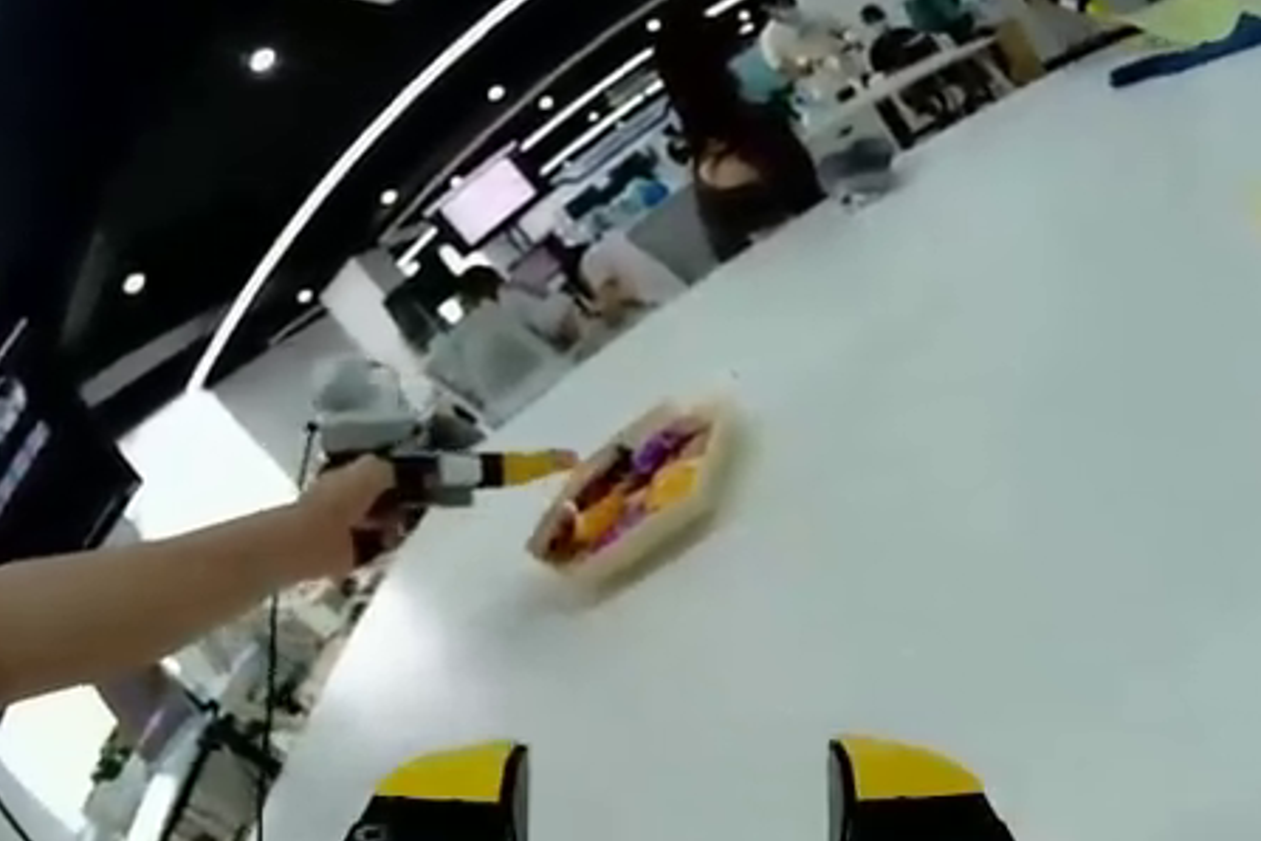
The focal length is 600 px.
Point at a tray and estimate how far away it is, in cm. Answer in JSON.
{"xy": [675, 509], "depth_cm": 40.7}
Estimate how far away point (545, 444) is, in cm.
90.7
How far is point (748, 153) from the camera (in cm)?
102.1
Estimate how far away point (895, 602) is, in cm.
25.5
